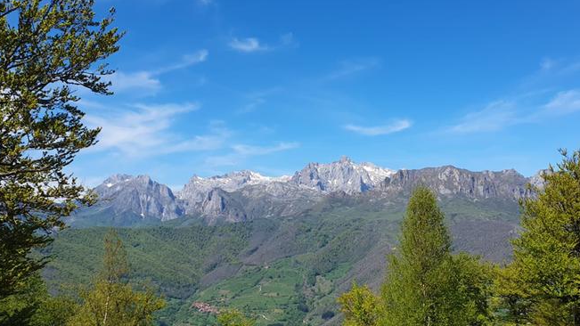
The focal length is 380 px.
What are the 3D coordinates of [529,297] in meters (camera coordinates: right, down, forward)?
(13.66, 7.64, 20.20)

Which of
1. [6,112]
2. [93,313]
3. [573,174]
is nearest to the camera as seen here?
[6,112]

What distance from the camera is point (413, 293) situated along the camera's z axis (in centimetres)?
2271

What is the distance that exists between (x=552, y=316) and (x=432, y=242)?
9855 millimetres

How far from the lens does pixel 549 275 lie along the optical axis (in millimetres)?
18286

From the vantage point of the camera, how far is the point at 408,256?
24091mm

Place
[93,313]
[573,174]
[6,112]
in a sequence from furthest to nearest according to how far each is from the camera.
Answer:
[93,313]
[573,174]
[6,112]

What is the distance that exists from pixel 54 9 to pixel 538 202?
24.3 metres

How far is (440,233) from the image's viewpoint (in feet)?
79.6

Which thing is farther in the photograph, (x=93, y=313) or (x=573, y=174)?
(x=93, y=313)

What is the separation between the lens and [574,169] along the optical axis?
20.2m

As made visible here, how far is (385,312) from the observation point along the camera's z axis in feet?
85.4

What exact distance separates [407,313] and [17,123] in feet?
70.8

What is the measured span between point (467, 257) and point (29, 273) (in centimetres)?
3060

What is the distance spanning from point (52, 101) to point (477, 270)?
104 feet

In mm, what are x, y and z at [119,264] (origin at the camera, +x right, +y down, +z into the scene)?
(-12717, 7742, 28764)

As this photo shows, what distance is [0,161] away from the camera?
35.6 ft

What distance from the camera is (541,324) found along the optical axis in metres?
24.8

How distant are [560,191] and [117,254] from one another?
29.6 meters

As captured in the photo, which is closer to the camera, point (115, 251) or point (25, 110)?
point (25, 110)

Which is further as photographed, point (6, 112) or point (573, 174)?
point (573, 174)

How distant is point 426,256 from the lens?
77.2 ft

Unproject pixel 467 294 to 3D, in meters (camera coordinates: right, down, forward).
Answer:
(14.33, 10.61, 28.95)
